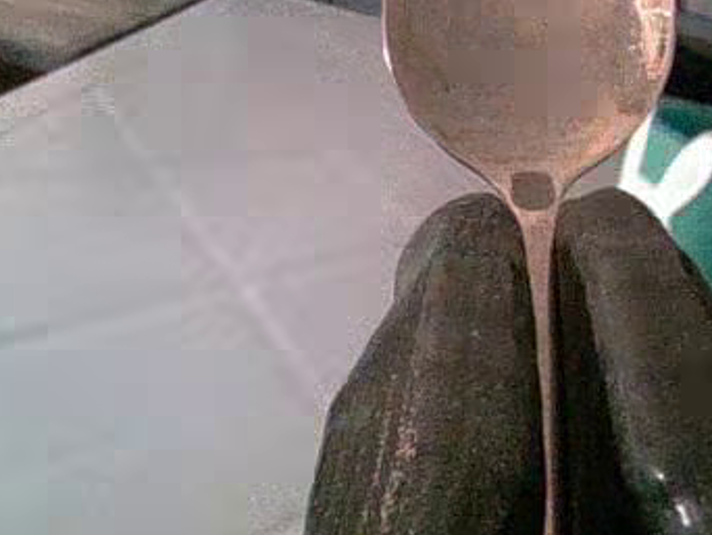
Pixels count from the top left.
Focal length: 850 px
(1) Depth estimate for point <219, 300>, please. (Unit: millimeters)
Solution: Maybe 320 mm.
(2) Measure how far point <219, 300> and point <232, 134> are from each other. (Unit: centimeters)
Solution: Just about 16.7 cm.
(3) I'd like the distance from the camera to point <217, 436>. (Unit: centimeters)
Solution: That's 25.9 cm.
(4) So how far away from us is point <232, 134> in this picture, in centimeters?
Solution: Roughly 46.3 cm.
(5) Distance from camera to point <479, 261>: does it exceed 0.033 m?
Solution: Yes
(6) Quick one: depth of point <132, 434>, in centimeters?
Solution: It's 25.3 cm away.
